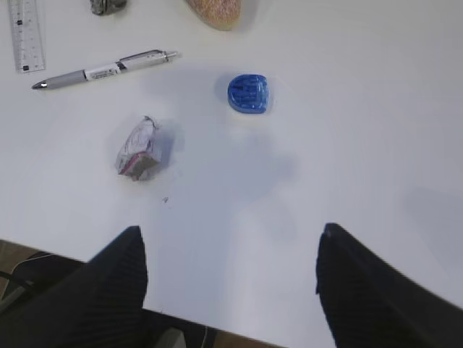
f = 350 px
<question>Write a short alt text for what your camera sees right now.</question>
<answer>A robot's dark gripper fingers over a white table scattered with a pen, a ruler and a few small objects.</answer>
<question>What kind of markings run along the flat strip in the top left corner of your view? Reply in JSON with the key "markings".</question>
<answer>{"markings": "ruler graduations"}</answer>
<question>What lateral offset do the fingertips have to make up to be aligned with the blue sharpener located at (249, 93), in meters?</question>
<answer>0.024 meters right or so.</answer>
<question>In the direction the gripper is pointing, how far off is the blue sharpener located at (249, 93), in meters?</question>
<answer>Approx. 0.239 meters.</answer>
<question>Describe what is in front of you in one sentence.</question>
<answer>A white tabletop holds a silver and white pen, a clear ruler, a small blue object, a crumpled shiny piece and a brownish item at the top edge, with two dark gripper fingers at the bottom.</answer>
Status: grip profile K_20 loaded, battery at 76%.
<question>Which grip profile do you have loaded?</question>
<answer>The loaded grip profile is K_20.</answer>
